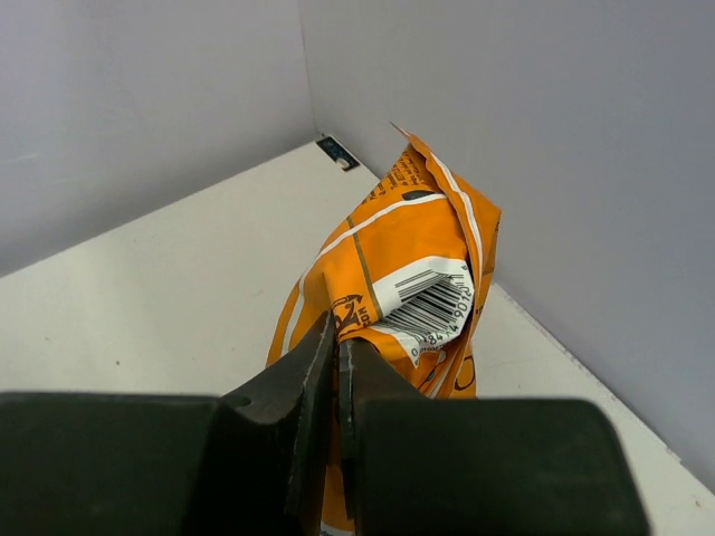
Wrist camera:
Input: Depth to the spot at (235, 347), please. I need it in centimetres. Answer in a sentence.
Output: In camera coordinates, the spot at (235, 347) has a depth of 58.9 cm.
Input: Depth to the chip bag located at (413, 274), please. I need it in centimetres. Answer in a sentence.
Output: In camera coordinates, the chip bag located at (413, 274) has a depth of 13.1 cm.
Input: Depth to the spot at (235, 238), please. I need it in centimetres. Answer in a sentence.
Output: In camera coordinates, the spot at (235, 238) has a depth of 71.0 cm.
